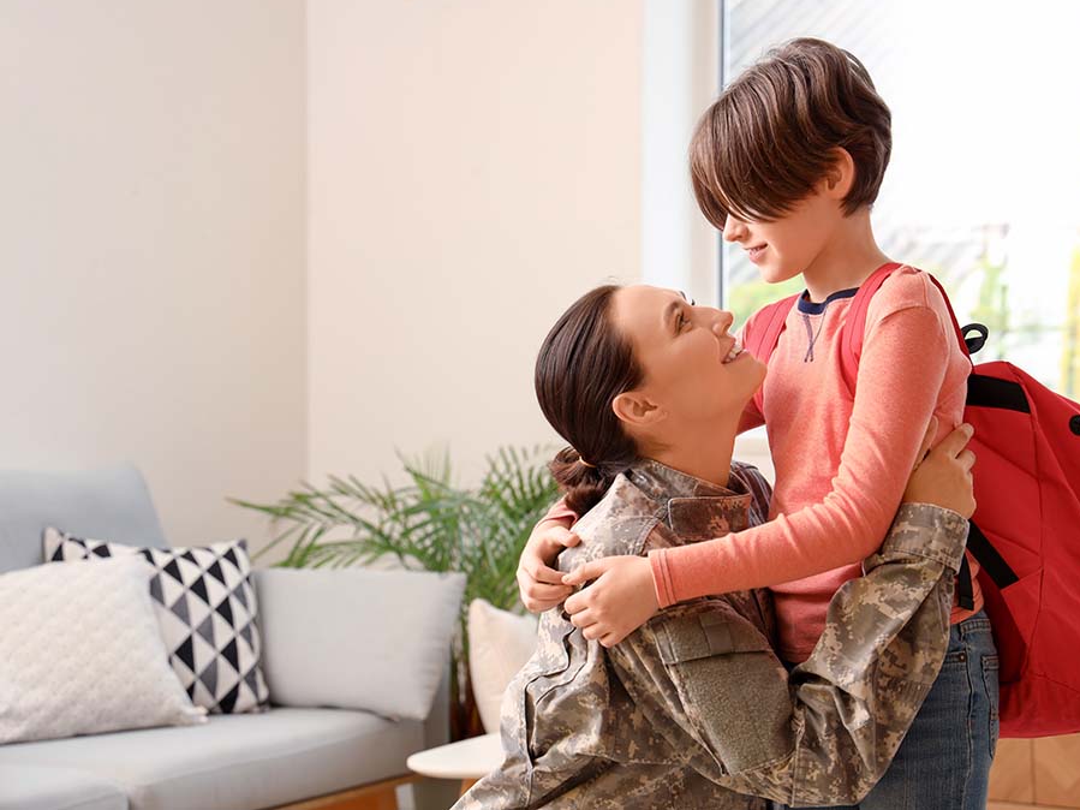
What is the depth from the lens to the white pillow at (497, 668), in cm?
293.8
